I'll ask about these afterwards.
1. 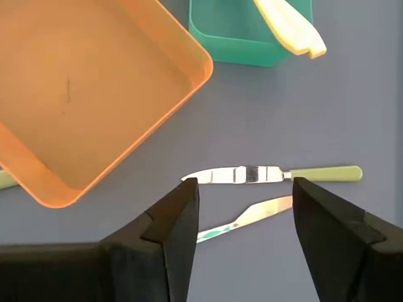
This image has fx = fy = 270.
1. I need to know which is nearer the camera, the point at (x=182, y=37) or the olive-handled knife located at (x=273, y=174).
the point at (x=182, y=37)
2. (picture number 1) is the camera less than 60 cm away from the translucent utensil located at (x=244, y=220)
yes
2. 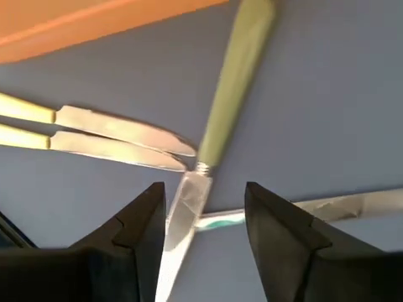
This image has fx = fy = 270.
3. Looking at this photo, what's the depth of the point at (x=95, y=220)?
22.6 cm
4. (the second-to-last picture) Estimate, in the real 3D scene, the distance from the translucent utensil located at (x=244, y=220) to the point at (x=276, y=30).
20.3 cm
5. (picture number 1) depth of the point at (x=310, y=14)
28.9 cm
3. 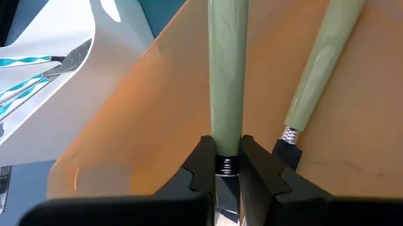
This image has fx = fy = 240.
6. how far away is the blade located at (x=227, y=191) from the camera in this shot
10.0 cm
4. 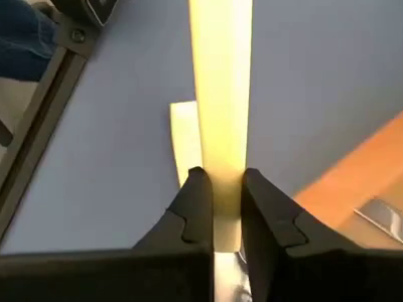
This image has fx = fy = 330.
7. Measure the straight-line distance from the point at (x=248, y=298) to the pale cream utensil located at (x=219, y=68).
17.8 cm
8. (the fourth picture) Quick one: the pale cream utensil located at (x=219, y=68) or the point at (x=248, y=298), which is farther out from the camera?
the point at (x=248, y=298)
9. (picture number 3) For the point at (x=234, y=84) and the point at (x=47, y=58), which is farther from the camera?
the point at (x=47, y=58)
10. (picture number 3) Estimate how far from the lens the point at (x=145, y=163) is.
22.2 cm
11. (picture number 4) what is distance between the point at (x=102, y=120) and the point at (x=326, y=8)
16.8 cm
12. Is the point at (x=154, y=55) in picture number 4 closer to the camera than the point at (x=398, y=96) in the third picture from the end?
no
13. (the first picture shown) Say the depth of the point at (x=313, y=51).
24.3 cm
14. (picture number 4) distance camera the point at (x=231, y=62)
8.8 cm
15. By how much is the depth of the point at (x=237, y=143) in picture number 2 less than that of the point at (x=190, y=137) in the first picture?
13.2 cm
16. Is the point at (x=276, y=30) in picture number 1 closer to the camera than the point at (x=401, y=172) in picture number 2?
no
